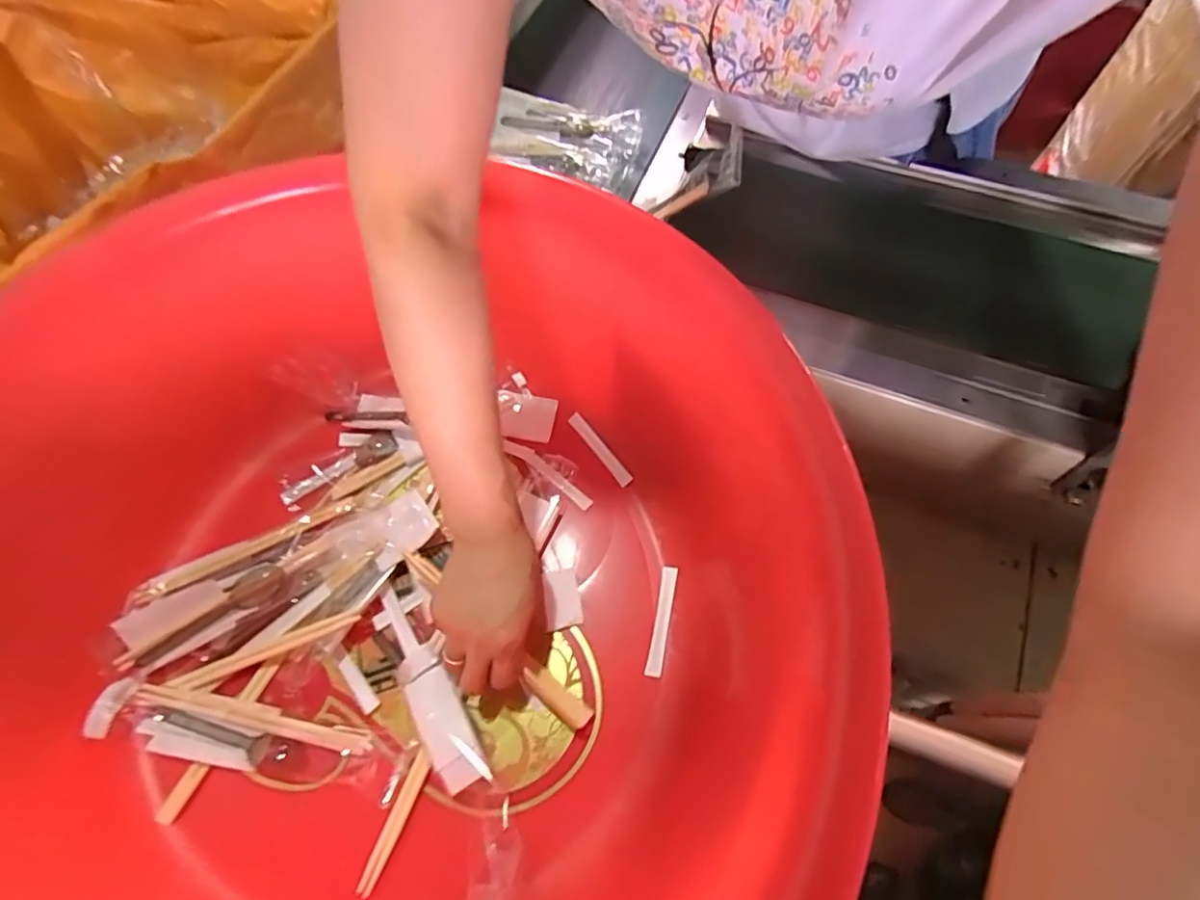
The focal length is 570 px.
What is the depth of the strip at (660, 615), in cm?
48.3
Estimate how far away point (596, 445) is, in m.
0.550
